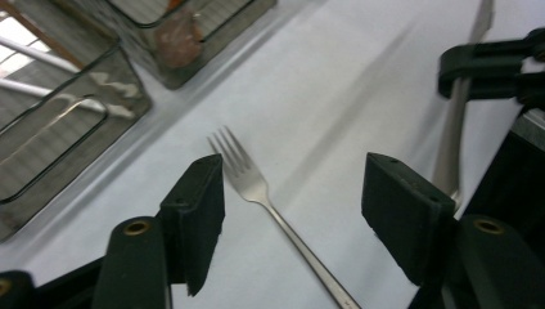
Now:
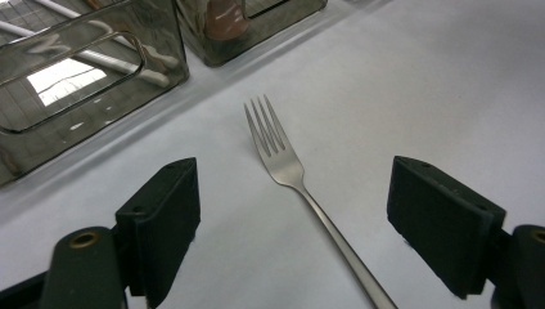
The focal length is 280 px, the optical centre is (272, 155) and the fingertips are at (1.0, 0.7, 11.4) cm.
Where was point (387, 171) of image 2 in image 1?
[339, 176]
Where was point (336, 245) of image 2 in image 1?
[297, 248]
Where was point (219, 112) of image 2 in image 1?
[187, 138]
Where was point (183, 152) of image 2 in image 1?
[160, 183]
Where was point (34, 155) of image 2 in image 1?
[28, 208]
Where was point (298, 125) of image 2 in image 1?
[260, 141]
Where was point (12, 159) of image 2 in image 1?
[10, 218]
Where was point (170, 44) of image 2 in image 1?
[126, 75]
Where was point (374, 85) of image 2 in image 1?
[327, 89]
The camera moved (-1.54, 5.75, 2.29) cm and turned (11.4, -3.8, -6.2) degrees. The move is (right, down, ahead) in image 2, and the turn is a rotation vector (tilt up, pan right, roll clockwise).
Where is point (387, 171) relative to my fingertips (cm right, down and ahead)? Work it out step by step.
In image 1: (339, 176)
Lens distortion: small
With the camera's turn undone = (339, 176) rotated by (-11.4, 3.8, 6.2) degrees = (356, 243)
Disparity in y = 243 - 171 = 72 px
Pixels from centre = 243 - 155 = 88 px
Depth = (focal length · move down - pixels from centre · move ahead) / disparity = (280 · 5.75 - 88 · 2.29) / 72 = (1610 - 201.52) / 72 = 1408.48 / 72 = 19.6 cm
Right of the camera = (x - centre x) · depth / focal length = (387 - 272) · 19.6 / 280 = 8.1 cm
Down from the camera = (y - centre y) · depth / focal length = (171 - 155) · 19.6 / 280 = 1.1 cm
Offset = (right, down, depth) - fingertips = (8.1, 1.1, 19.6) - (1.0, 0.7, 11.4) = (7.1, 0.4, 8.2) cm
Between the fingers? no
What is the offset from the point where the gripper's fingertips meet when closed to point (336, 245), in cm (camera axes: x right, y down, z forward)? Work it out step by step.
In image 1: (297, 248)
Lens distortion: small
With the camera's turn undone = (297, 248) rotated by (-11.4, 3.8, 6.2) degrees = (305, 320)
Disparity in y = 320 - 245 = 75 px
Pixels from centre = 320 - 155 = 165 px
Depth = (focal length · move down - pixels from centre · move ahead) / disparity = (280 · 5.75 - 165 · 2.29) / 75 = (1610 - 377.85) / 75 = 1232.15 / 75 = 16.4 cm
Right of the camera = (x - centre x) · depth / focal length = (336 - 272) · 16.4 / 280 = 3.7 cm
Down from the camera = (y - centre y) · depth / focal length = (245 - 155) · 16.4 / 280 = 5.3 cm
Offset = (right, down, depth) - fingertips = (3.7, 5.3, 16.4) - (1.0, 0.7, 11.4) = (2.7, 4.6, 5.0) cm
Between the fingers? no
